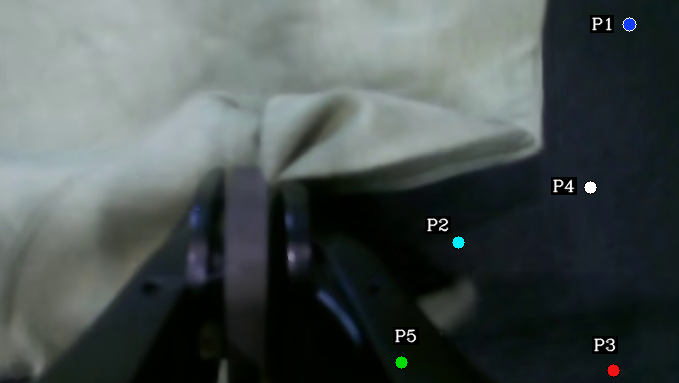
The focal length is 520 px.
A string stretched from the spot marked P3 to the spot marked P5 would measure 5.9 inches.
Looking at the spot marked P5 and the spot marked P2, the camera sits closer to the spot marked P5.
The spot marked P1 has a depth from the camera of 7.1 inches.
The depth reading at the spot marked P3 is 7.3 inches.
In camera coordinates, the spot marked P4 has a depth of 7.2 inches.
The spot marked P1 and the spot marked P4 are 2.0 inches apart.
